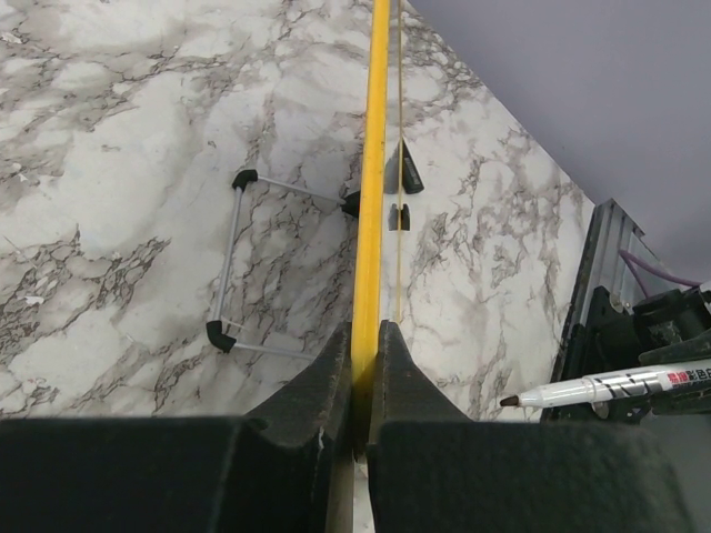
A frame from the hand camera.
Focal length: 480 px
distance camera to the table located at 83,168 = 35.5 cm
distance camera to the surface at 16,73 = 35.9 cm
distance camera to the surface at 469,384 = 45.6 cm
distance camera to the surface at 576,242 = 68.1 cm
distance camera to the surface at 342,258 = 44.3 cm
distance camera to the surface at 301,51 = 53.3 cm
